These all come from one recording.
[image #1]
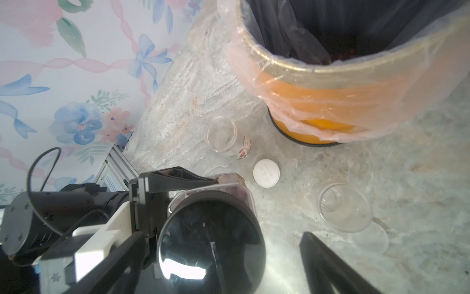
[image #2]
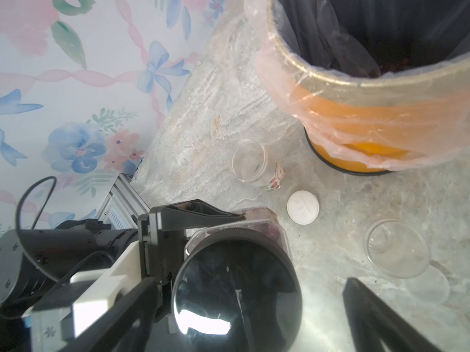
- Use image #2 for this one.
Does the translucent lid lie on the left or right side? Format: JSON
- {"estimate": "right"}
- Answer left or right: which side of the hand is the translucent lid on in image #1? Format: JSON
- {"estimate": "right"}
